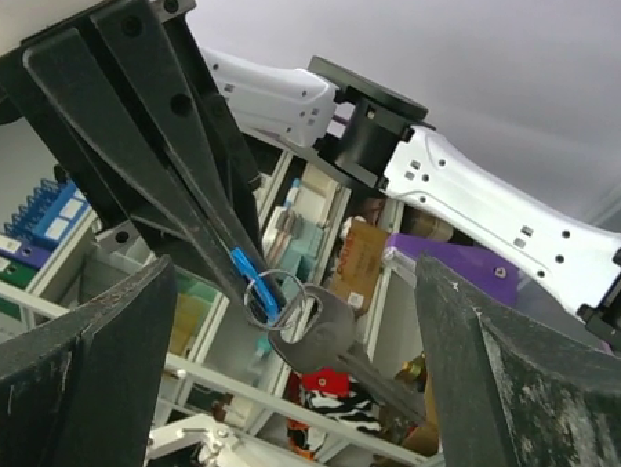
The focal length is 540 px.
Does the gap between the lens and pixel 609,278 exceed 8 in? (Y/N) Y
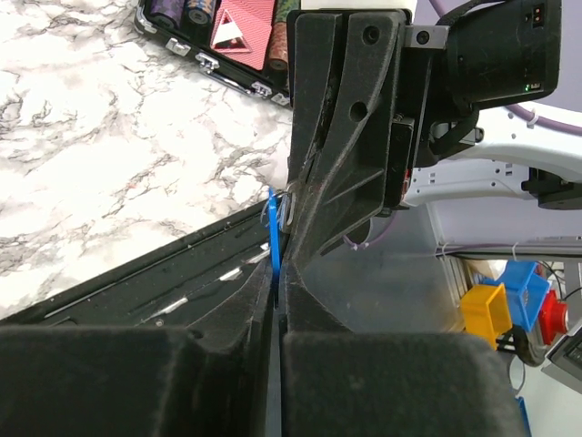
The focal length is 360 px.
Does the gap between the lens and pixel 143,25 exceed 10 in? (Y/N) Y
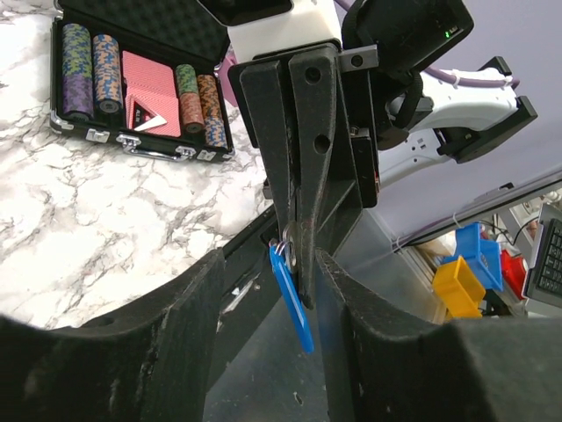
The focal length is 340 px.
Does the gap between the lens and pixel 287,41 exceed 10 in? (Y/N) N
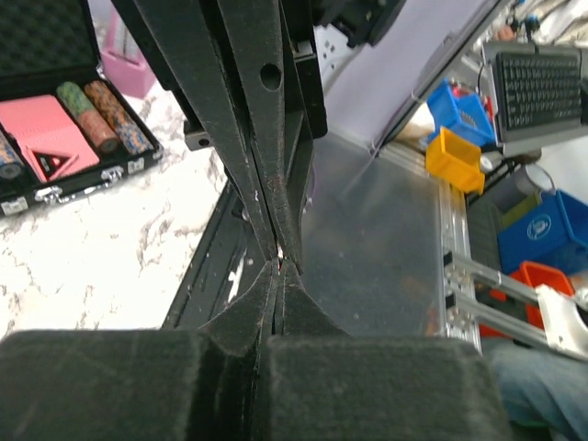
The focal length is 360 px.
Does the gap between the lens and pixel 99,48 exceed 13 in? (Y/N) Y
